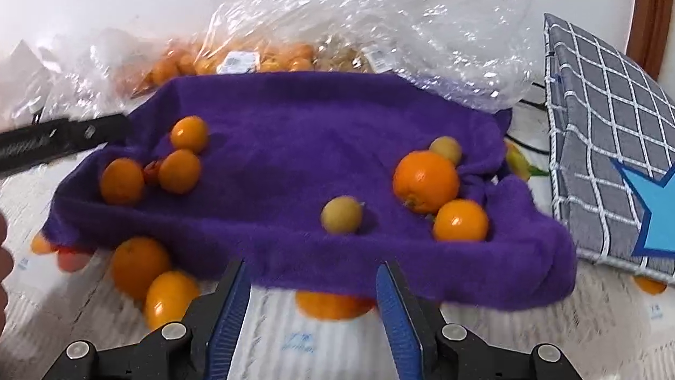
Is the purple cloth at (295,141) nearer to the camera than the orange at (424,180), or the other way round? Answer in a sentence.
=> Of the purple cloth at (295,141) and the orange at (424,180), the one nearer the lens is the orange.
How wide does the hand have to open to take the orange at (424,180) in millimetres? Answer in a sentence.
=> The real width of the orange at (424,180) is roughly 39mm.
